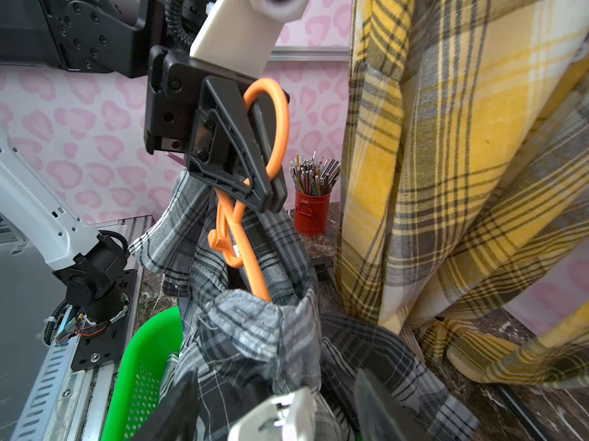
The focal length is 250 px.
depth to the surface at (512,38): 18.2 cm
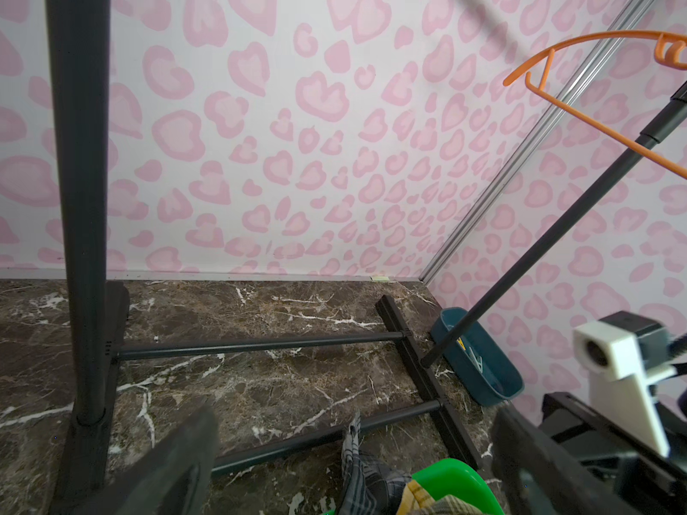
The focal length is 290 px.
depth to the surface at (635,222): 60.6 cm
